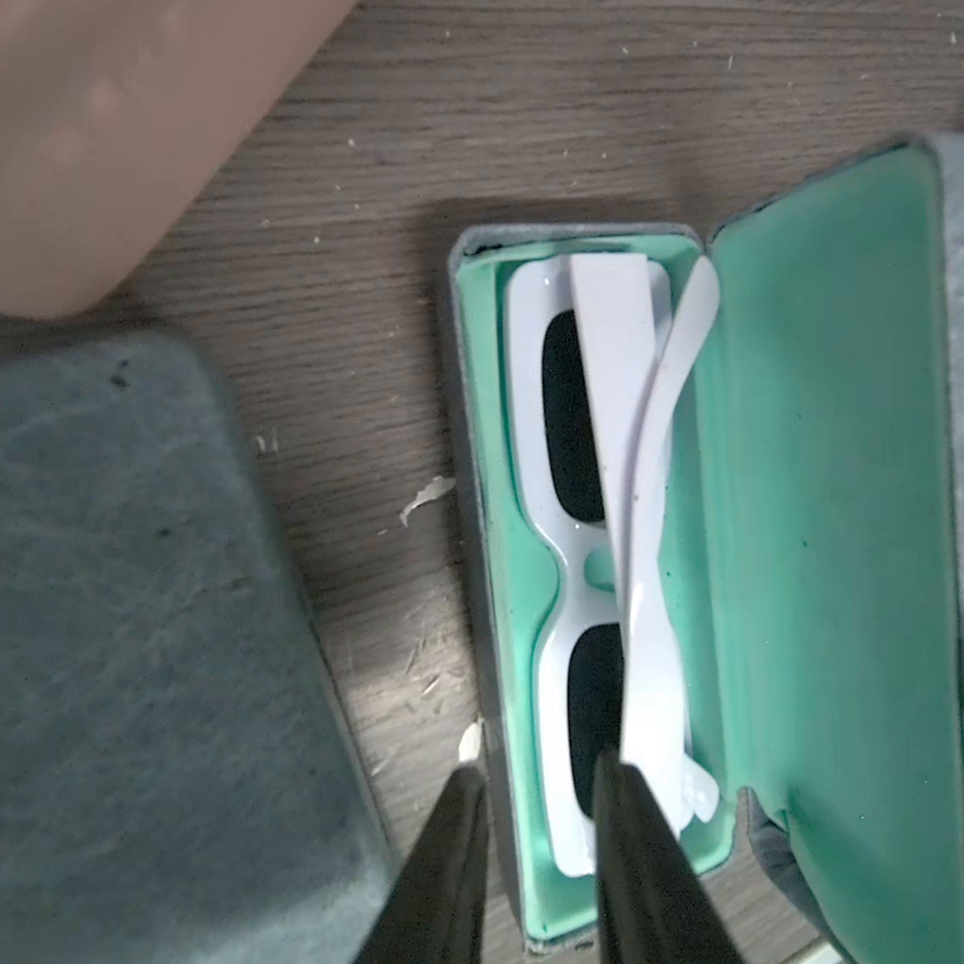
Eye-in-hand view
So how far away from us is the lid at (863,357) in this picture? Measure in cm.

It's about 9.7 cm away.

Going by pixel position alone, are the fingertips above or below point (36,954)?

In the picture, the fingertips are above point (36,954).

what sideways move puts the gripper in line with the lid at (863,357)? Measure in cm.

Looks like 5.4 cm right.

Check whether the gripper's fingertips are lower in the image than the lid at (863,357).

Yes.

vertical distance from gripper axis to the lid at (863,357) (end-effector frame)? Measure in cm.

Go 6.0 cm up.

